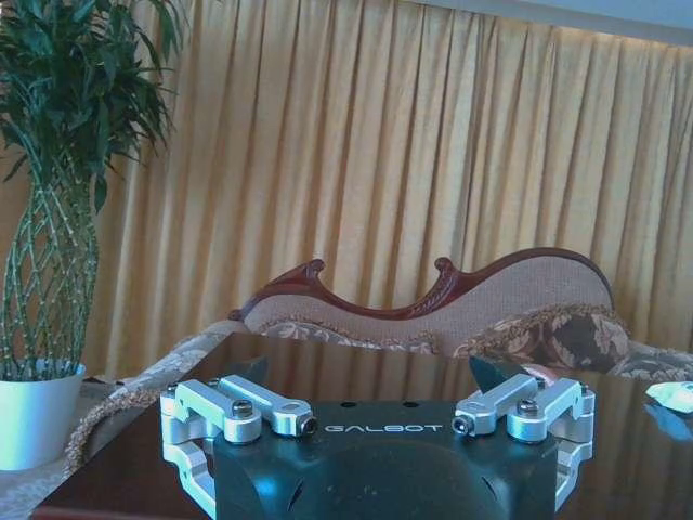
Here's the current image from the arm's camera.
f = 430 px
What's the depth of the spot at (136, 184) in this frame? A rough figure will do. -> ~2.3 m
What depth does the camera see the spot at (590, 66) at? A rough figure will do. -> ~2.4 m
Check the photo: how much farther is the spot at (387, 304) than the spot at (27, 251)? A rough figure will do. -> ~0.8 m
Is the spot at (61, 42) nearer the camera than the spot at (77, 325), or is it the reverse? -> the spot at (61, 42)
